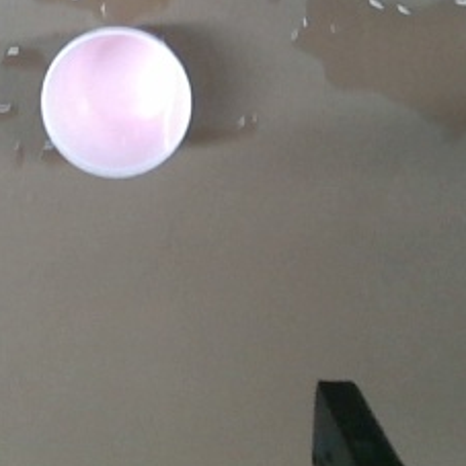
**I'm curious how wide the pink cup is. Answer in mm. Leave out the unit.**
77

